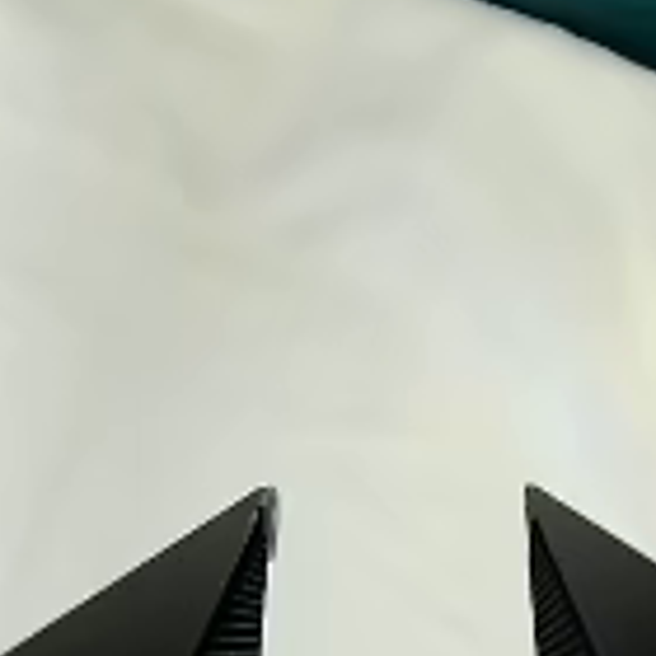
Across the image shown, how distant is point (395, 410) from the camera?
1.098 ft

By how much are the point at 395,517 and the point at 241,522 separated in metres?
0.195

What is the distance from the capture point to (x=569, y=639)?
0.149 metres

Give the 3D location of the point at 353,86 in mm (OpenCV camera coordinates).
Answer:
(8, -73, 326)

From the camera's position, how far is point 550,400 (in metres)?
0.303

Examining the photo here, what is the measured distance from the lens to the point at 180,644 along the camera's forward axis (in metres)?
0.116

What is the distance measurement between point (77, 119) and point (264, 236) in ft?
0.264

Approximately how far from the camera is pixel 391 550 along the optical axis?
1.122 ft

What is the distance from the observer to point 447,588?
336mm

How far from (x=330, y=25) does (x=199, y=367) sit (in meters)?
0.119

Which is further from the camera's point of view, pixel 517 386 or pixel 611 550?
pixel 517 386

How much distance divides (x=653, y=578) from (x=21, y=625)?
332 millimetres

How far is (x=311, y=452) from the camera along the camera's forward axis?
349 millimetres

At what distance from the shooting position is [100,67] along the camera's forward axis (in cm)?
36.3

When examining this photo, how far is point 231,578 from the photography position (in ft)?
0.444

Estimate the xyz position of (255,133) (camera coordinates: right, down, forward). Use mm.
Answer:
(-23, -62, 342)

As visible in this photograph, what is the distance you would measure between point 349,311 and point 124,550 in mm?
127

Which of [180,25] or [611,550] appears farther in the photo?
[180,25]

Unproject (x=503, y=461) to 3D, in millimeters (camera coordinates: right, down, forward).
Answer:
(53, 40, 320)

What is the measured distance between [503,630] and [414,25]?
7.25 inches

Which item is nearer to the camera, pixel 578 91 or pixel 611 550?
pixel 611 550
